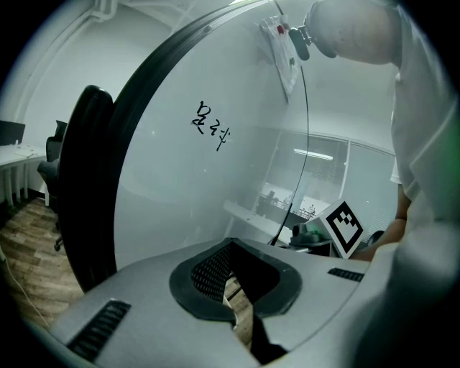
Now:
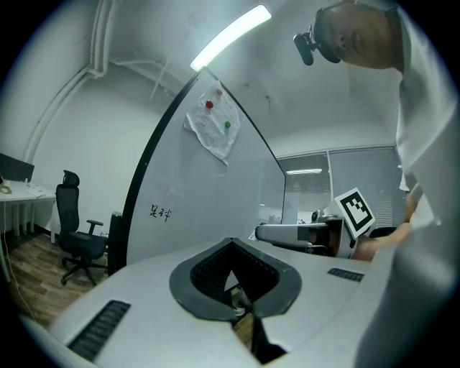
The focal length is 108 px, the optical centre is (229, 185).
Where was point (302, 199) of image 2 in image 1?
[313, 181]
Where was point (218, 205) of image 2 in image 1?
[273, 154]
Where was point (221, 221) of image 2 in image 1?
[269, 178]
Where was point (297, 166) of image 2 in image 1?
[316, 147]
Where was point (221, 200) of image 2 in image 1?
[276, 148]
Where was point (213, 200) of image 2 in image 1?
[272, 144]
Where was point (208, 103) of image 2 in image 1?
[279, 27]
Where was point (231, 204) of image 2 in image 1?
[280, 159]
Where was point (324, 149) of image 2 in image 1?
[346, 137]
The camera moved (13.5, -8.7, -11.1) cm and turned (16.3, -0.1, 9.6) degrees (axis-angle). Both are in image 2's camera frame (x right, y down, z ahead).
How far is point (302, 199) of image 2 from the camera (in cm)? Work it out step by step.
In image 1: (313, 181)
Lens distortion: too large to triangulate
Depth ≈ 153.7 cm
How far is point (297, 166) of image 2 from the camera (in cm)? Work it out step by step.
In image 1: (316, 147)
Lens distortion: too large to triangulate
Depth ≈ 171.6 cm
